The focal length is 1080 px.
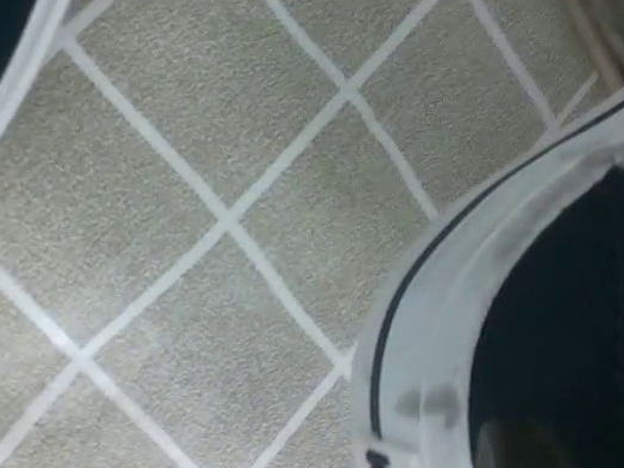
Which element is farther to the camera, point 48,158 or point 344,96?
point 344,96

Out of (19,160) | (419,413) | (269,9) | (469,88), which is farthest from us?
(469,88)

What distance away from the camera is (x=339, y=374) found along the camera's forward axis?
239mm

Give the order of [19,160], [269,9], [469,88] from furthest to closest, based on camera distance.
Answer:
[469,88]
[269,9]
[19,160]

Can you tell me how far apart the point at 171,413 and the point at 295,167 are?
2.22 inches

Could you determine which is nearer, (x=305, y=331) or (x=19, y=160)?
(x=19, y=160)

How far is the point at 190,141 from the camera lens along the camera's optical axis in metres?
0.21

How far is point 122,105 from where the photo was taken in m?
0.20

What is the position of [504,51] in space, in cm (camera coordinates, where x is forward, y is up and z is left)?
(25.7, 4.3, -4.5)

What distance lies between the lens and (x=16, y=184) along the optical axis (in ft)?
0.64

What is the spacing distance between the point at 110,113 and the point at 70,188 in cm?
1.6

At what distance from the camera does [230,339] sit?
0.22 meters

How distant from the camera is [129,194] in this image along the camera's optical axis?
8.14 inches

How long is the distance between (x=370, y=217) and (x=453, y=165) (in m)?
0.03

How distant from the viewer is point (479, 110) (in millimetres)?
254

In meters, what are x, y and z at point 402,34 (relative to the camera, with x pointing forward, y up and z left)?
(0.239, 0.044, -0.020)

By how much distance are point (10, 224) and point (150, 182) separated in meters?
0.03

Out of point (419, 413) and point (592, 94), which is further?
point (592, 94)

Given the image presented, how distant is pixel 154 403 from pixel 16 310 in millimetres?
35

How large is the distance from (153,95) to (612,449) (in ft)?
0.40

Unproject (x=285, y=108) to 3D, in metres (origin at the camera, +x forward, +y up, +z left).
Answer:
(0.224, 0.026, 0.005)

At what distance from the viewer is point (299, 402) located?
0.23m

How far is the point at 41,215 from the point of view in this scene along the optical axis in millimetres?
198
